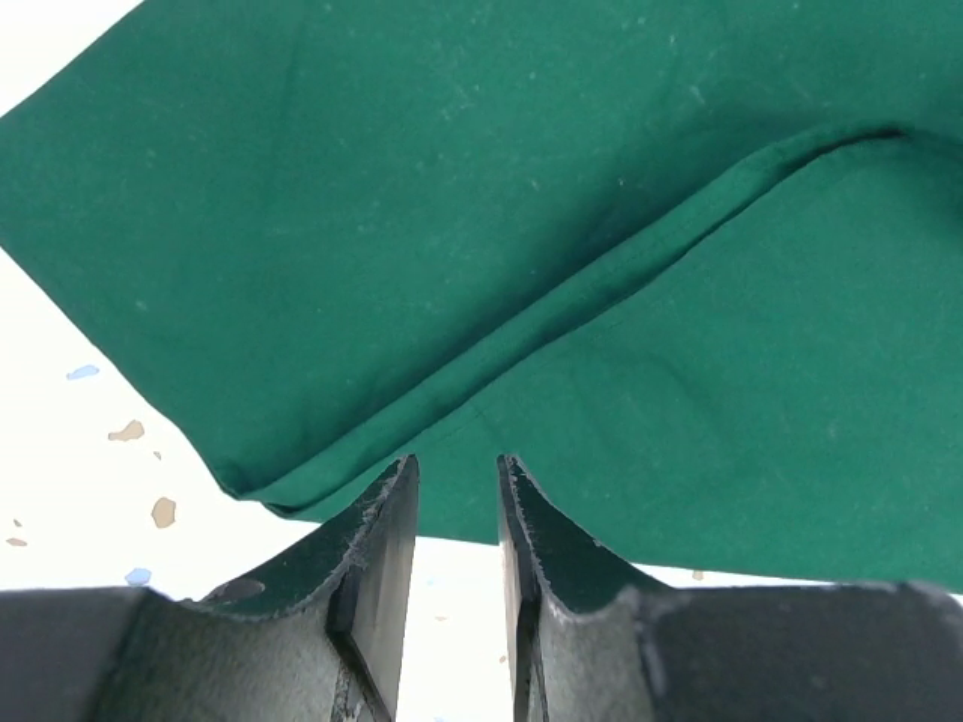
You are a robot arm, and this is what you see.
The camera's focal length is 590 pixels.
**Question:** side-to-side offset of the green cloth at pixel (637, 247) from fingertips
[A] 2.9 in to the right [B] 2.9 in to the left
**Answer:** A

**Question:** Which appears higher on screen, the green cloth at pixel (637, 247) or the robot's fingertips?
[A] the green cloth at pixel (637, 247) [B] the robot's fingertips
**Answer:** A

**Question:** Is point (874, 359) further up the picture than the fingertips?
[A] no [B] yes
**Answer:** B

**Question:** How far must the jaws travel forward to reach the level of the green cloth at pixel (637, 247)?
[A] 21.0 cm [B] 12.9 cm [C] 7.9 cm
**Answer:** B

